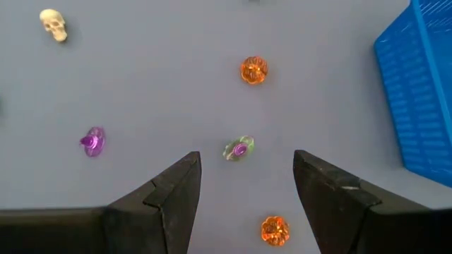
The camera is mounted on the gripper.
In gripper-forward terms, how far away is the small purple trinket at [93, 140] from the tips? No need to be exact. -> approx. 7 cm
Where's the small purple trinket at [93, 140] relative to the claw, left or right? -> left
